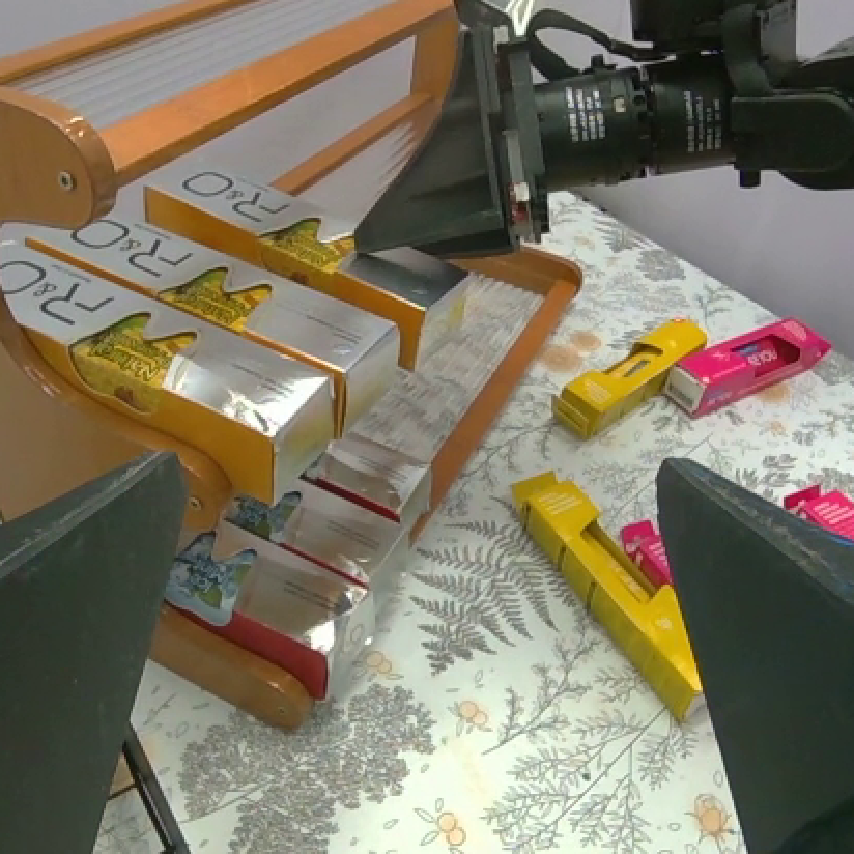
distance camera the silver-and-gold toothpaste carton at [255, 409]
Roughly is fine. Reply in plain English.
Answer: It's 32 cm away.
